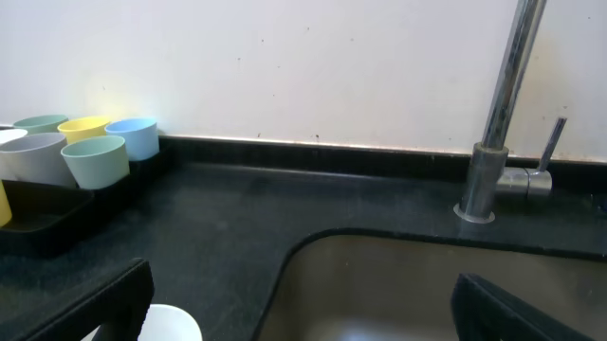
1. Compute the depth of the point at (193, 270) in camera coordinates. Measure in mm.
Roughly 324mm
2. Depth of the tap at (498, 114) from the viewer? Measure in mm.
Roughly 334mm
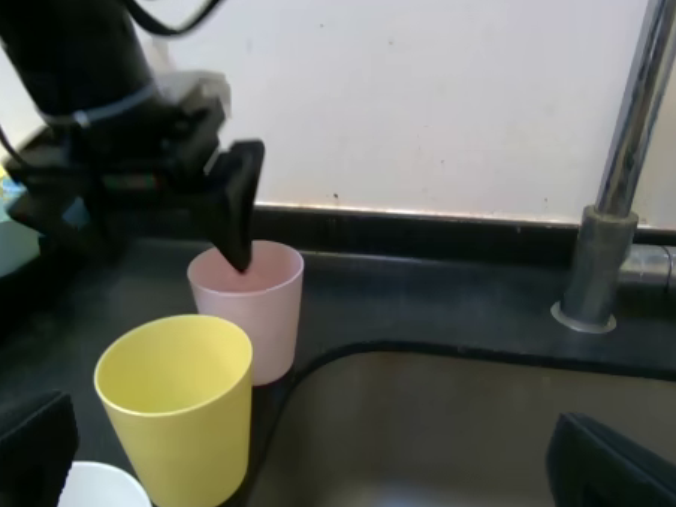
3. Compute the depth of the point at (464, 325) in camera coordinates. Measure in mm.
Roughly 397mm
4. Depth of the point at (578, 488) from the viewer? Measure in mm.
Roughly 89mm
